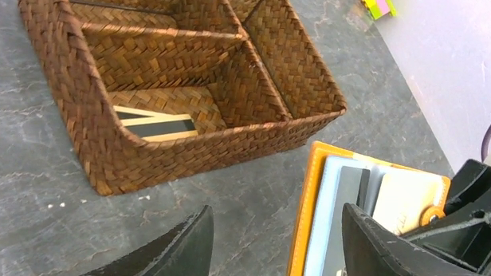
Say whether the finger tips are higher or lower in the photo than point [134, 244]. higher
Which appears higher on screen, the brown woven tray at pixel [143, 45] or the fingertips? the brown woven tray at pixel [143, 45]
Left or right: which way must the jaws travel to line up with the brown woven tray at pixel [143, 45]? left
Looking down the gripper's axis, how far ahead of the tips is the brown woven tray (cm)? 16.2
